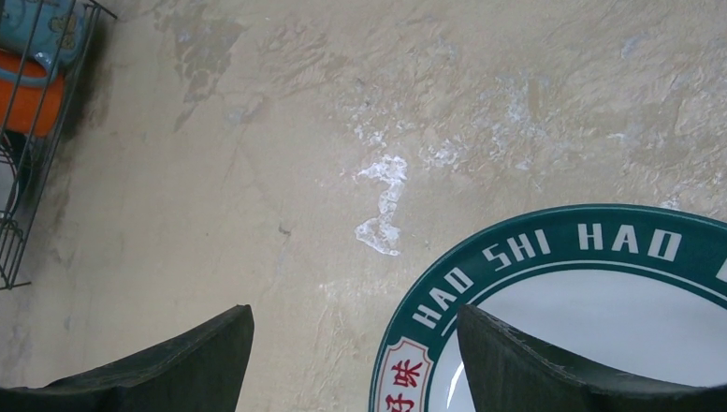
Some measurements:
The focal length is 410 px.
In this picture, how far from the camera is the spot at (79, 310)?
A. 835 mm
B. 439 mm
B. 439 mm

Relative to the camera, is the spot at (215, 387) farther off than the spot at (1, 107)?
A. Yes
B. No
B. No

Find the depth of the spot at (253, 44).
A. 1521 mm
B. 3233 mm
C. 336 mm
D. 715 mm
C. 336 mm

the depth at the spot at (287, 205)?
A. 596 mm
B. 288 mm
C. 1233 mm
B. 288 mm

distance the spot at (1, 107) and the spot at (287, 205)
A. 250 mm
B. 388 mm
B. 388 mm

